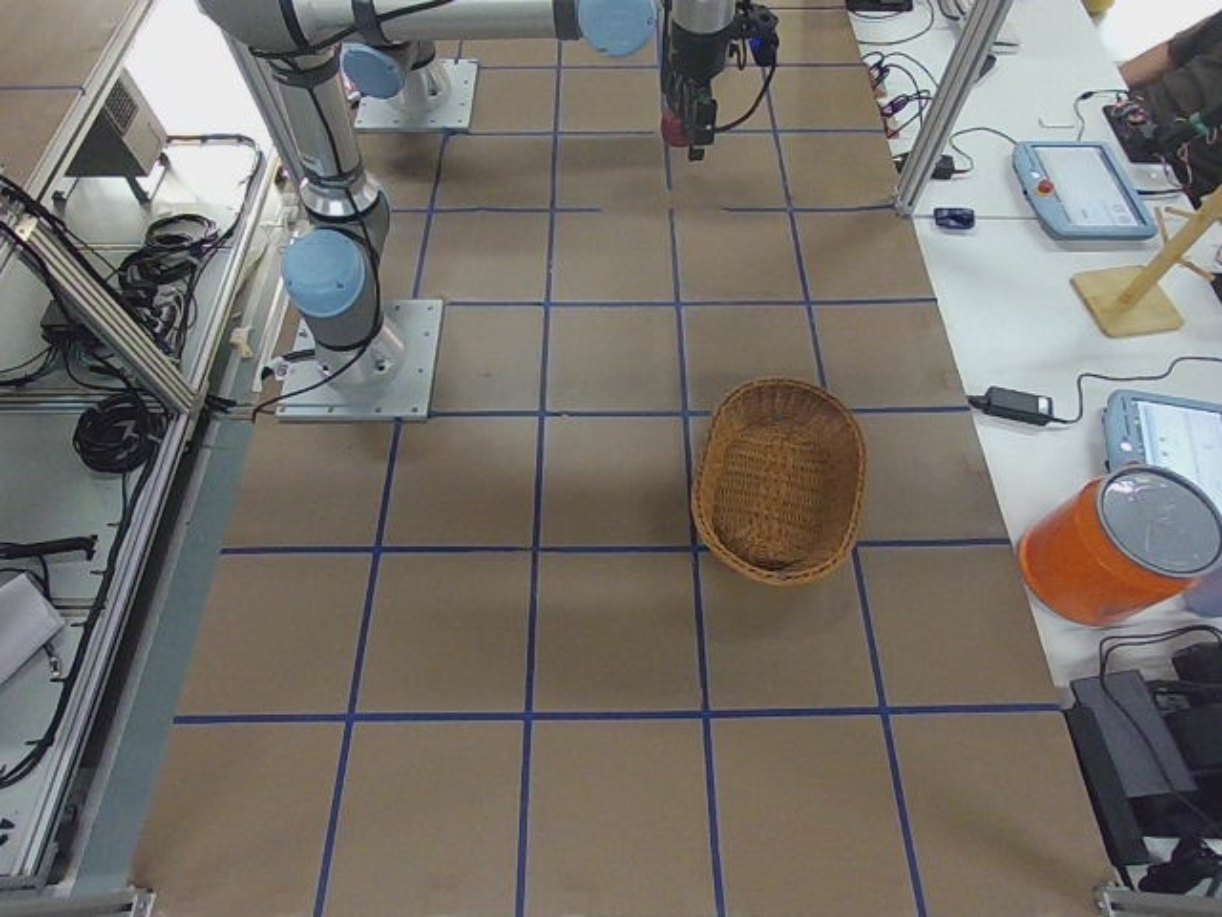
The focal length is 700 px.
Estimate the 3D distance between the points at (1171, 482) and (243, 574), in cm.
132.5
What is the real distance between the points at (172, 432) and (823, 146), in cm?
181.6
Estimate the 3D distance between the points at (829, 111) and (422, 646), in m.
1.401
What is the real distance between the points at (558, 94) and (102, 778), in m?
1.917
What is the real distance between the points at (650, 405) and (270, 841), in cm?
80.8
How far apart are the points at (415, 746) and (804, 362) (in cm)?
86.2
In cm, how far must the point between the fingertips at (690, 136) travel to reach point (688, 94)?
8.9
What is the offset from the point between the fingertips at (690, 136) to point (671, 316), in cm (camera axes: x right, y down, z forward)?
-0.3, 20.3, 28.0
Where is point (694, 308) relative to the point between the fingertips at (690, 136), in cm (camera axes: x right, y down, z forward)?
4.0, 18.6, 29.4
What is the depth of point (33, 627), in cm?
161.9
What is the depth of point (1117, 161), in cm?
157.8
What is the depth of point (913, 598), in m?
1.021
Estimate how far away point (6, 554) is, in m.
1.752
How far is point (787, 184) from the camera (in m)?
1.456
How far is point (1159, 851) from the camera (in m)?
0.926
